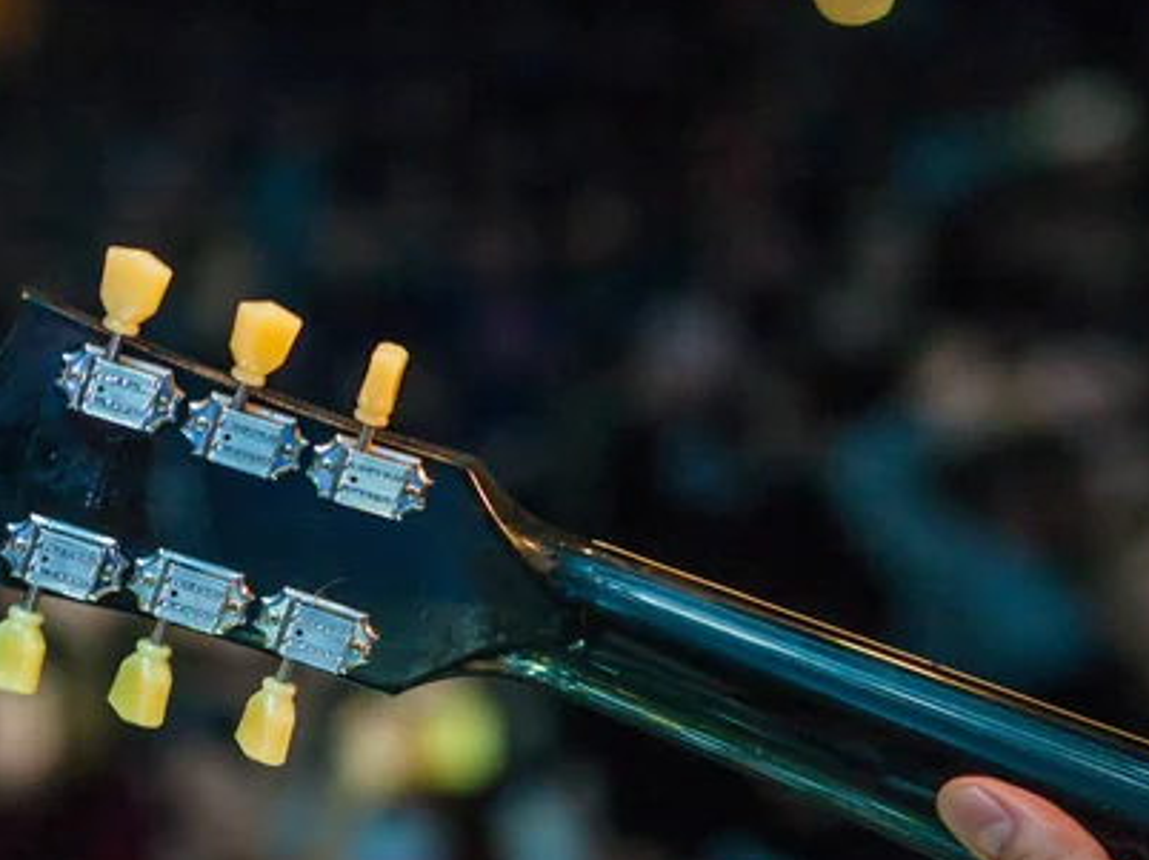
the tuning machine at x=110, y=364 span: 0.050 m
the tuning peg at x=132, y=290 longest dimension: 0.030 m
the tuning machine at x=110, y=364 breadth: 0.032 m
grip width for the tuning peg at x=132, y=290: 0.017 m
